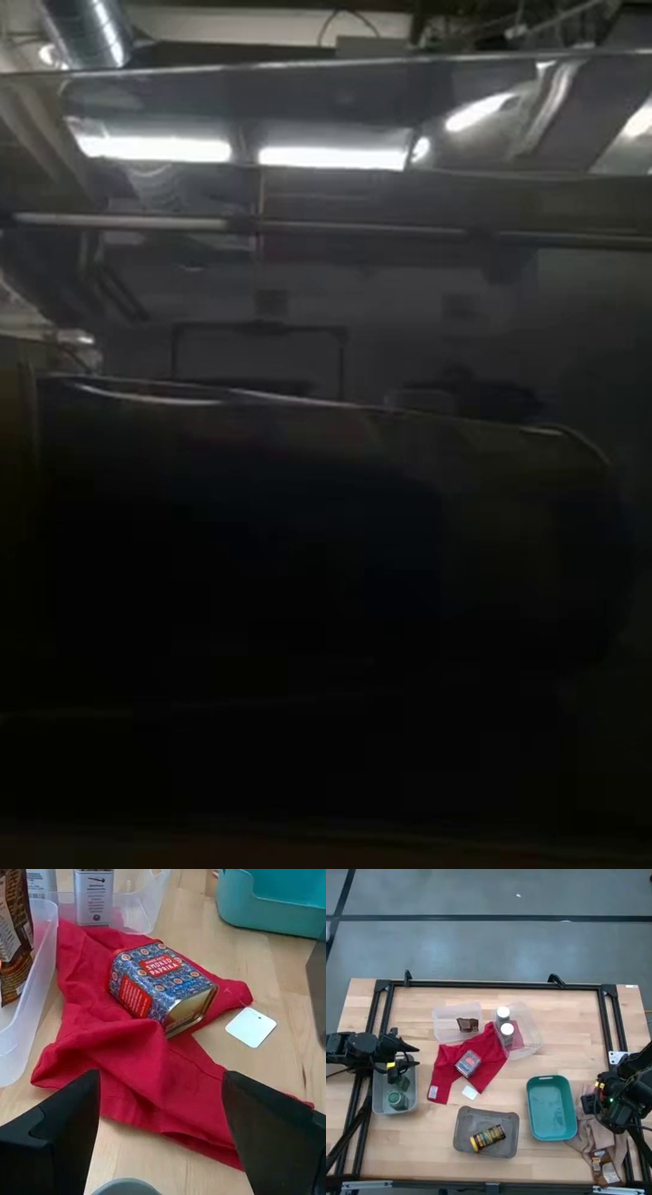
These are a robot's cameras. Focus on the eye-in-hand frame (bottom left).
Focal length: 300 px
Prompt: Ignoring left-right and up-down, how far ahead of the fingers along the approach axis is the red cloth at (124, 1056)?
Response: 4.0in forward.

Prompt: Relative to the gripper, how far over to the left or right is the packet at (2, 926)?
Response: From here, 4.4in to the left.

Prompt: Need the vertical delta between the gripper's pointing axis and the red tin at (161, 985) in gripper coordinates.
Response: Offset is 0.3in up.

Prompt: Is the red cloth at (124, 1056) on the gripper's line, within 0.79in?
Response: no

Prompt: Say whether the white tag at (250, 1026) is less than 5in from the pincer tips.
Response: no

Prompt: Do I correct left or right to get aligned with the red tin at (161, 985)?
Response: It's right for the red tin at (161, 985).

